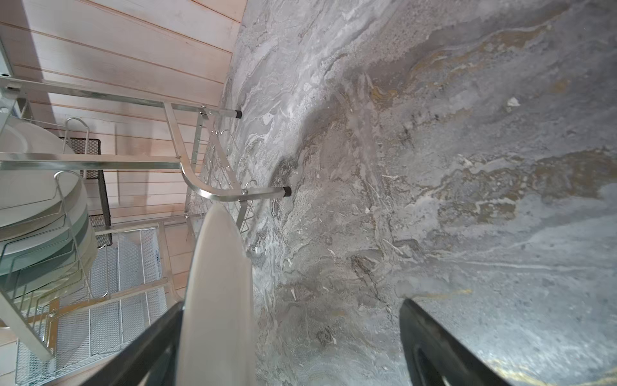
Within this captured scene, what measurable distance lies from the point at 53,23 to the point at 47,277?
40.2 cm

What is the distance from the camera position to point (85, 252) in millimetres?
338

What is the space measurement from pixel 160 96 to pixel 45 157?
14.87 inches

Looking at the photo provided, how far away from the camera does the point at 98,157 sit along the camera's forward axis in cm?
24.5

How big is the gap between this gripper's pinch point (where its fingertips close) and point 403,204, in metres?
0.168

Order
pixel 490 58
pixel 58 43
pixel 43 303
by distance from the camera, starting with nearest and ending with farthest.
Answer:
pixel 490 58, pixel 43 303, pixel 58 43

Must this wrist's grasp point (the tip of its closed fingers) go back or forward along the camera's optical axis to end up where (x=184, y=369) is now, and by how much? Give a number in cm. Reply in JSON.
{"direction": "back", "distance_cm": 2.7}

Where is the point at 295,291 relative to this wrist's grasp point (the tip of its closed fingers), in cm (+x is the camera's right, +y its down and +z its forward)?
(0.4, 11.1, 27.0)

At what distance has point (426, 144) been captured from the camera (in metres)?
0.196

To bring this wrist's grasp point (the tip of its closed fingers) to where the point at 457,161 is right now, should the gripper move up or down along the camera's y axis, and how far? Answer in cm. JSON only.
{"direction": "up", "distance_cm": 7.2}

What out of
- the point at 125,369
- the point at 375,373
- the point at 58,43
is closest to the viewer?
the point at 125,369

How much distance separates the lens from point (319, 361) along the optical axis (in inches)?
12.85

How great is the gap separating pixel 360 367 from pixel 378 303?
0.090 meters

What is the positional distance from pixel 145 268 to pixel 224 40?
693 millimetres

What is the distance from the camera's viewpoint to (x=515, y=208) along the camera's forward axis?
0.153 m

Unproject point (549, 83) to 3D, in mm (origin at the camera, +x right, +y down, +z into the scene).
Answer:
(164, -64, 139)

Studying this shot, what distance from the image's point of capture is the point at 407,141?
20.8 centimetres

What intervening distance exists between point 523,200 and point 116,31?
636 mm

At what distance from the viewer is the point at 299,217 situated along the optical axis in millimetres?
344

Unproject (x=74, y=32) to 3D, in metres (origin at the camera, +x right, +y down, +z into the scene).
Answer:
(-0.399, -0.270, 0.393)

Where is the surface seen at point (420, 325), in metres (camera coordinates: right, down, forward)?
(0.046, 0.046, 0.078)

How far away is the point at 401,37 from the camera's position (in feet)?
0.677

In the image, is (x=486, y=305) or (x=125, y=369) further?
(x=486, y=305)

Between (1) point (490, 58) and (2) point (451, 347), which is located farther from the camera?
(1) point (490, 58)

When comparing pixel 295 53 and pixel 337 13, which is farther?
pixel 295 53

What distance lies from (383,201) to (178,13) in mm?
509

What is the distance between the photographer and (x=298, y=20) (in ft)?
1.040
